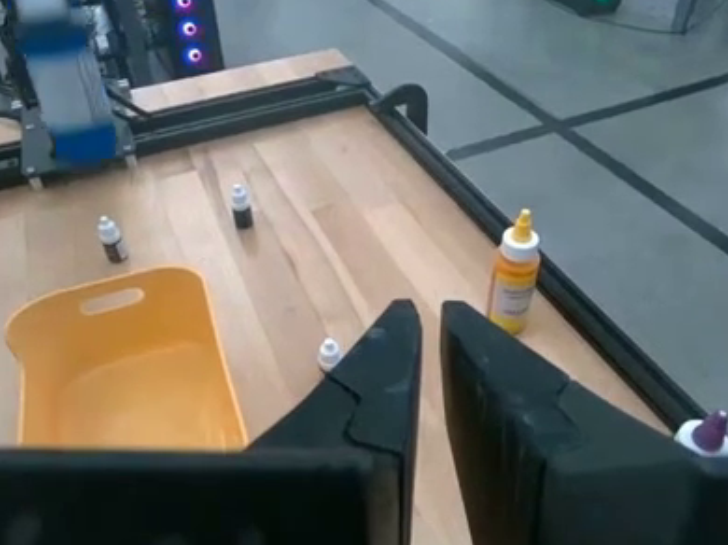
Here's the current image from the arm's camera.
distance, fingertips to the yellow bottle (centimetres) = 37.3
